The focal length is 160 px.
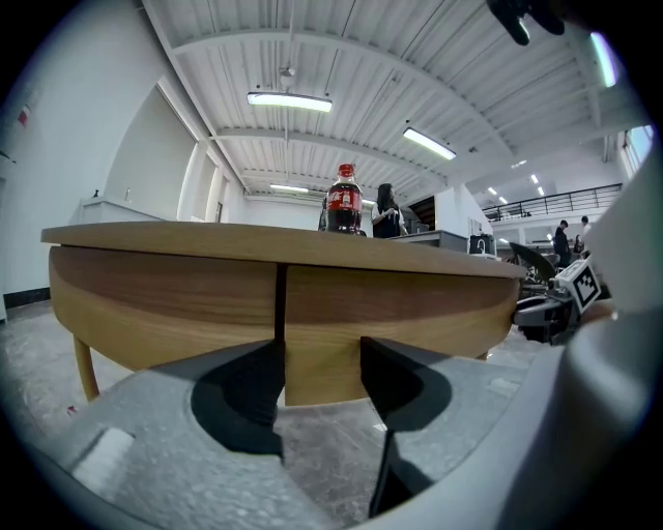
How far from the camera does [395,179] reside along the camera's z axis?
396.8cm

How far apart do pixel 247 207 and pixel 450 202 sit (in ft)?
20.232

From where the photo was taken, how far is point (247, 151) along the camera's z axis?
3.028 meters

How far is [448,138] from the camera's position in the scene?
6.570ft

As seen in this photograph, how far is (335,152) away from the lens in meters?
3.129

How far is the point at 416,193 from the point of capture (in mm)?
4323

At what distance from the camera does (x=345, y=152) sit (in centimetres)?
310.7

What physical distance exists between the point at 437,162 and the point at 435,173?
53.3 centimetres

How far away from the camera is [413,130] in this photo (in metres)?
1.814

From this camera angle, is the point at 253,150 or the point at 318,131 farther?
the point at 253,150

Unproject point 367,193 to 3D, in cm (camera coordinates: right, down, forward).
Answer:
(127.6, -231.0, 478.4)

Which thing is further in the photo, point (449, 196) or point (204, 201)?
point (449, 196)

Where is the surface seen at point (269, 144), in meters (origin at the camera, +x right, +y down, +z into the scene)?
(-1.290, -2.644, 2.855)

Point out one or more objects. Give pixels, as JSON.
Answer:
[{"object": "drawer", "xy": [414, 305]}]

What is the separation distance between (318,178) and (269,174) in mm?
1425

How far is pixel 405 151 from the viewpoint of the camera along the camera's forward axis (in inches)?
107.86

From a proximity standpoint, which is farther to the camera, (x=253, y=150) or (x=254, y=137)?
(x=253, y=150)

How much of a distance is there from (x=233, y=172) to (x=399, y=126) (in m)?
4.282
